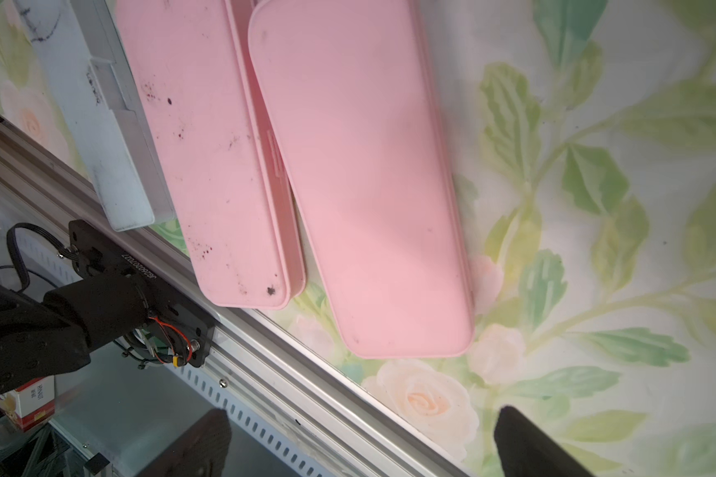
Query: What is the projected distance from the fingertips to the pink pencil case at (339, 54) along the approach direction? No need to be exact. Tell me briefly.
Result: 10 centimetres more.
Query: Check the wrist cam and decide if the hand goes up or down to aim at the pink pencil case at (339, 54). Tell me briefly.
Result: Up, in its own frame.
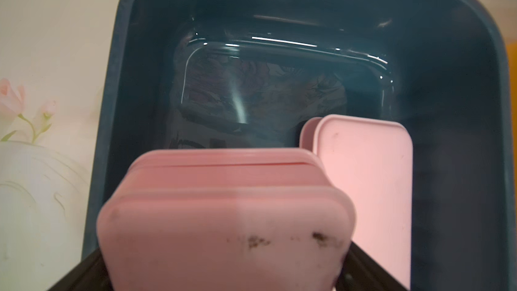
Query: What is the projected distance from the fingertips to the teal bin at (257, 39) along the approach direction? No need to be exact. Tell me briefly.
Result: 14 centimetres more.
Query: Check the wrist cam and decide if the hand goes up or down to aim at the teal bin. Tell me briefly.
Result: Up, in its own frame.
